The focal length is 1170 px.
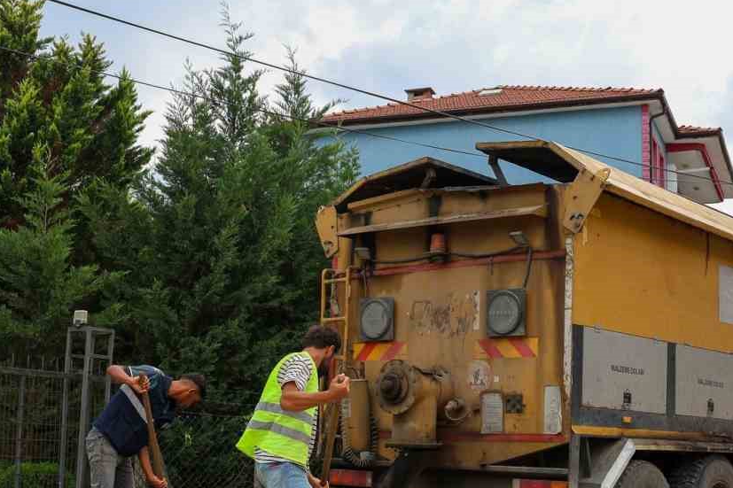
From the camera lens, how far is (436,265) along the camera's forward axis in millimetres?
8806

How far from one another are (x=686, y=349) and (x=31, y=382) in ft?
20.8

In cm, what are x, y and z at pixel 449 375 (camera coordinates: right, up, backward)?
(61, -97, -849)

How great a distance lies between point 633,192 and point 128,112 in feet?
28.6

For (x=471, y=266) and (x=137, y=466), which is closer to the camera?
(x=471, y=266)

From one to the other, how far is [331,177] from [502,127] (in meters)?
13.1

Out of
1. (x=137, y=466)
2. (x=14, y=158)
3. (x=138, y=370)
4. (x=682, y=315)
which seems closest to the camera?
(x=138, y=370)

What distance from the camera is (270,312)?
13071mm

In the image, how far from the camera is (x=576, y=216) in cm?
802

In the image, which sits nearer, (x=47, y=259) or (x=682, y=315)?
(x=682, y=315)

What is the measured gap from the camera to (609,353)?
27.6ft

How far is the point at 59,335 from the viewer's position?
12.6 meters

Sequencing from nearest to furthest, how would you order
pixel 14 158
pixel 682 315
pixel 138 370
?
pixel 138 370 → pixel 682 315 → pixel 14 158

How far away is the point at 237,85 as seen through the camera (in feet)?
45.3

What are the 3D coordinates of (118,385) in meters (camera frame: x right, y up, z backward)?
(-1.91, -1.09, -8.90)

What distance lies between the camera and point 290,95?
15068 millimetres

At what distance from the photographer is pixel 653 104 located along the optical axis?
24.9m

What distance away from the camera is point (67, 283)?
12162 millimetres

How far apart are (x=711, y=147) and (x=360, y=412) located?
20.9 m

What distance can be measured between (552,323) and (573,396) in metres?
0.53

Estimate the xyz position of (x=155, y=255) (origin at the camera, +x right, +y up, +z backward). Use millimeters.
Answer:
(-2262, -126, -12527)

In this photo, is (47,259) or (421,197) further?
(47,259)

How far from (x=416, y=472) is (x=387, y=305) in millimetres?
1388
